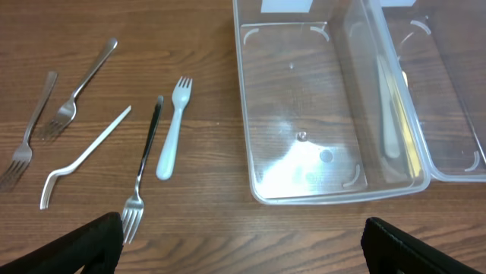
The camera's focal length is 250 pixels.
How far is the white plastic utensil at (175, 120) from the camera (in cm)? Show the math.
Real size ≈ 15.8 cm
Edges: (163, 180), (185, 77)
Apparent size = √((185 - 163)² + (180 - 77)²) = 105 px
Depth = focal length × real size / apparent size = 250 × 15.8 / 105 = 37.6 cm
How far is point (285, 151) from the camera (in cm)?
35.0
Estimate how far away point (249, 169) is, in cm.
33.7
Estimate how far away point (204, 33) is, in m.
0.411
